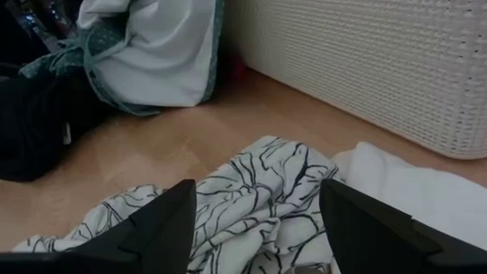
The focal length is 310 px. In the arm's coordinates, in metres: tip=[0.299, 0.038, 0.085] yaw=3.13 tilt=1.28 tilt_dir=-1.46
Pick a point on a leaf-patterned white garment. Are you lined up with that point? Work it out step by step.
Leaf-patterned white garment: pixel (260, 235)
Going straight down, the gripper lands at: (302, 273)
Error right in the image ≈ -0.015 m
Error up in the image ≈ 0.014 m
Image right, in the arm's axes = (cos(yaw), sin(yaw)) = (cos(3.13), sin(3.13)) = (-1.000, 0.012)
Image up, in the arm's axes = (-sin(yaw), cos(yaw)) = (-0.012, -1.000)
Move = error right * image right + error up * image up = -0.015 * (-1.000, 0.012) + 0.014 * (-0.012, -1.000) = (0.015, -0.014) m
Target = tip + move = (0.299, 0.038) + (0.015, -0.014) = (0.314, 0.024) m
Distance to move = sqrt(0.015^2 + (-0.014)^2) = 0.021 m
Lined up (within 0.02 m)? 0.021 >= 0.02, so no
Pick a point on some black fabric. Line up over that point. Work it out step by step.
Black fabric: pixel (12, 126)
Going straight down, the gripper lands at: (302, 273)
Error right in the image ≈ -0.303 m
Error up in the image ≈ 0.218 m
Image right, in the arm's axes = (cos(yaw), sin(yaw)) = (cos(3.13), sin(3.13)) = (-1.000, 0.012)
Image up, in the arm's axes = (-sin(yaw), cos(yaw)) = (-0.012, -1.000)
Move = error right * image right + error up * image up = -0.303 * (-1.000, 0.012) + 0.218 * (-0.012, -1.000) = (0.300, -0.222) m
Target = tip + move = (0.299, 0.038) + (0.300, -0.222) = (0.599, -0.184) m
Distance to move = sqrt(0.300^2 + (-0.222)^2) = 0.373 m
Lined up to begin with (within 0.02 m)? 0.373 >= 0.02, so no
